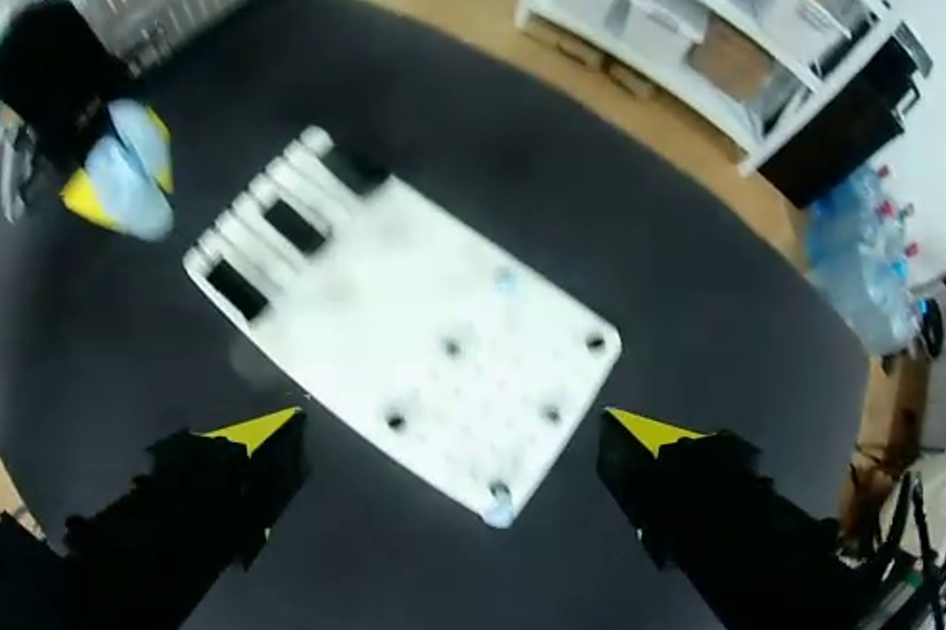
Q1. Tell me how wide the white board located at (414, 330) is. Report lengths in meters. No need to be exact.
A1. Approximately 0.16 meters.

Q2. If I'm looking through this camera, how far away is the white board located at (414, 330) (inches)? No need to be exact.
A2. It's roughly 10 inches from the lens.

